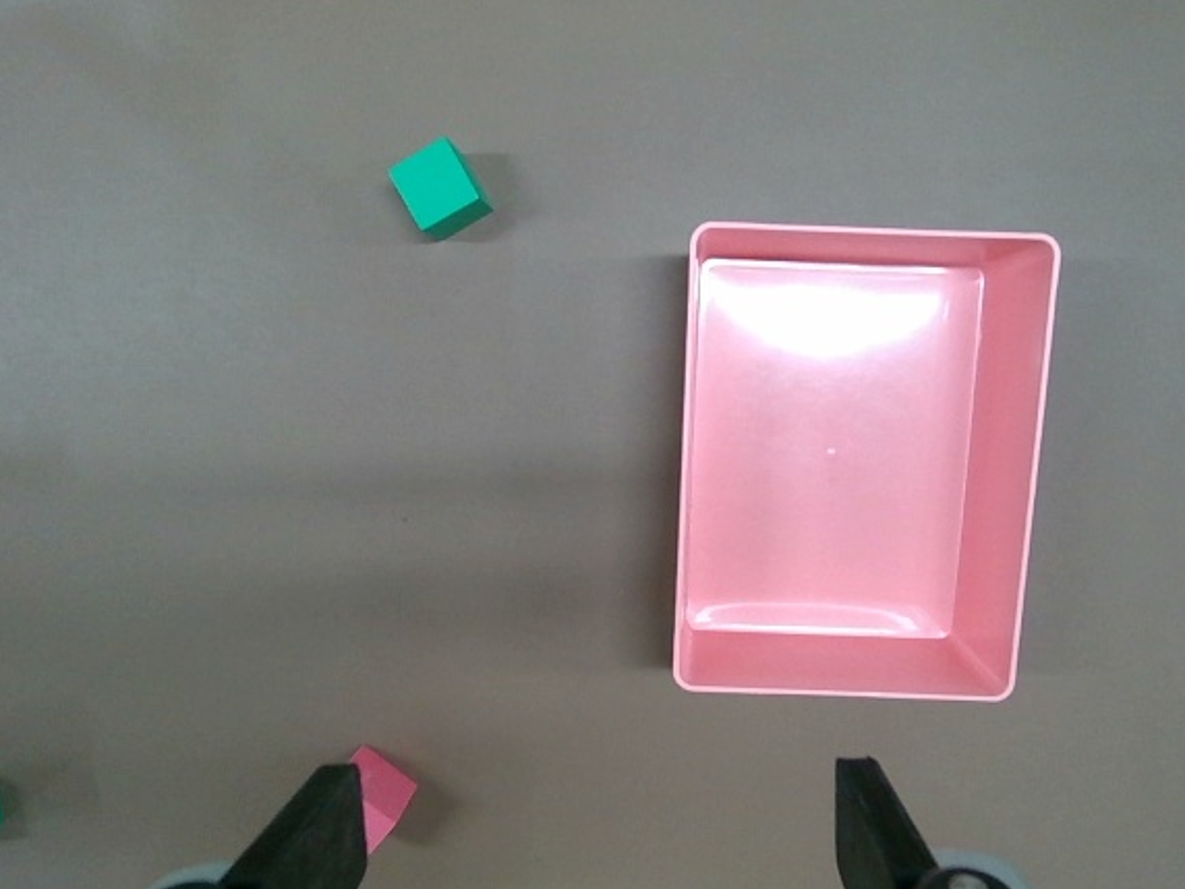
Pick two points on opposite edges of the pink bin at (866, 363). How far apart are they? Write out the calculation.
Actual size ≈ 25.4 cm
Endpoints: (684, 454), (1034, 469)
Size in the image = √((1034 - 684)² + (469 - 454)²) = 350 px
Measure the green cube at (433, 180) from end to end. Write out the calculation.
Actual size ≈ 5.9 cm
Endpoints: (418, 153), (461, 228)
Size in the image = √((461 - 418)² + (228 - 153)²) = 86 px
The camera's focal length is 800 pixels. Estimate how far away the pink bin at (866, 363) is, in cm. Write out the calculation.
Depth = focal length × actual size / size in the image = 800 × 25.4 / 350 = 58.1 cm
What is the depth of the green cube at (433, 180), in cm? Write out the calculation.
Depth = focal length × actual size / size in the image = 800 × 5.9 / 86 = 54.9 cm
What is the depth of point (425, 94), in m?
0.60
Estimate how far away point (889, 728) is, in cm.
67.3
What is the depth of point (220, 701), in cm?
68.5
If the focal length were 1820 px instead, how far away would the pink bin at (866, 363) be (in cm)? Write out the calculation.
Depth = focal length × actual size / size in the image = 1820 × 25.4 / 350 = 132.1 cm
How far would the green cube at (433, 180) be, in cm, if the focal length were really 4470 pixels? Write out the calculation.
Depth = focal length × actual size / size in the image = 4470 × 5.9 / 86 = 306.7 cm
